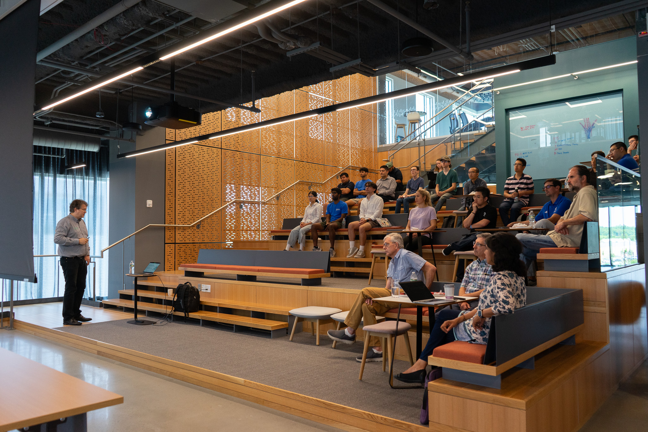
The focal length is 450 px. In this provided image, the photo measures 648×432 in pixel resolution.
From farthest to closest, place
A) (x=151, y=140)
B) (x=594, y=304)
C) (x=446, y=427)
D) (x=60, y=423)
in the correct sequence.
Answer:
(x=151, y=140) → (x=594, y=304) → (x=446, y=427) → (x=60, y=423)

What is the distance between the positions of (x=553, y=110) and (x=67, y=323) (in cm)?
1007

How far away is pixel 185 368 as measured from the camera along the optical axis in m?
4.41

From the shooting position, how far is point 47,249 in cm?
940

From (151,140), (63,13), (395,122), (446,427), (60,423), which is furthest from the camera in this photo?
(395,122)

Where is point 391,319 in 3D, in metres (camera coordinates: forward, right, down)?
(4.43, 0.66, 1.01)

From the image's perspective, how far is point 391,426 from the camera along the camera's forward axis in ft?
9.82

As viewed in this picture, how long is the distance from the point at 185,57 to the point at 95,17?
1609 millimetres

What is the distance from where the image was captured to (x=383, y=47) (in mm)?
5949

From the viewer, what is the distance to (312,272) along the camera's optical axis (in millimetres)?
6039

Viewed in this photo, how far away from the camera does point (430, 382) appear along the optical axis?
287cm

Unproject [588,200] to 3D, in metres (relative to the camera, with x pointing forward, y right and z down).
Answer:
(4.16, 2.43, -0.15)

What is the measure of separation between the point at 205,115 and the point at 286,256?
4.58 m

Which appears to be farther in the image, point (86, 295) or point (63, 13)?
point (86, 295)

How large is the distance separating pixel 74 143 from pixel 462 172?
8.39 m

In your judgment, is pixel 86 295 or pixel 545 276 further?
pixel 86 295

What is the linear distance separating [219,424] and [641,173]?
200 inches

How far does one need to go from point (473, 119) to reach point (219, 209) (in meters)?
6.38

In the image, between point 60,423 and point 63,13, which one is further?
point 63,13

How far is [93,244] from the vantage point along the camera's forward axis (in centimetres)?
985

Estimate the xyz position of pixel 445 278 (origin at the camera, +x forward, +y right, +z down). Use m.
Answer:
(6.37, 1.71, 0.88)

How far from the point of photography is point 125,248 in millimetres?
9039

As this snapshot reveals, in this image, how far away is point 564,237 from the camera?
4.32 metres
